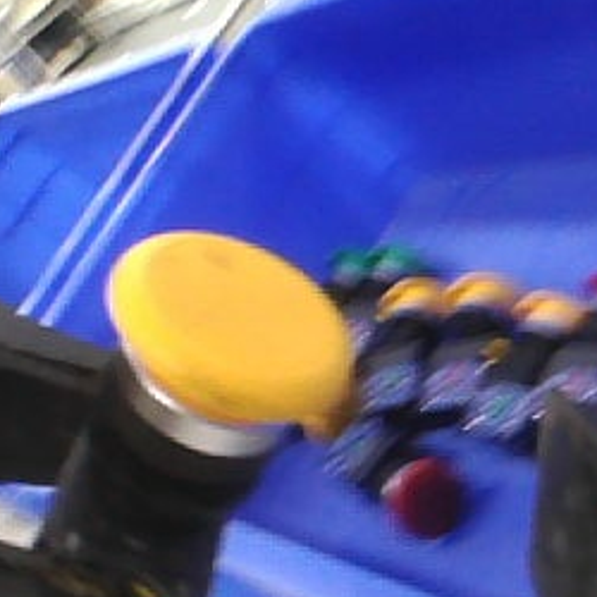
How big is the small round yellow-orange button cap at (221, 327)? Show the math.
Physical size ≈ 3.3 cm
Opposite edges: (112, 314), (349, 344)
Size in pixels = √((349 − 112)² + (344 − 314)²) = 239 px
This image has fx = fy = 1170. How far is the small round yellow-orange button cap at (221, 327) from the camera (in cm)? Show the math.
Depth = focal length × physical size / size in pixels = 1170 × 3.3 / 239 = 16.2 cm
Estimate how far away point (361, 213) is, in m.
0.751
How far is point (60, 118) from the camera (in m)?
1.069
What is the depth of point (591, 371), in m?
0.508
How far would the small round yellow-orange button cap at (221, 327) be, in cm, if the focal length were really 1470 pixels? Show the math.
Depth = focal length × physical size / size in pixels = 1470 × 3.3 / 239 = 20.3 cm
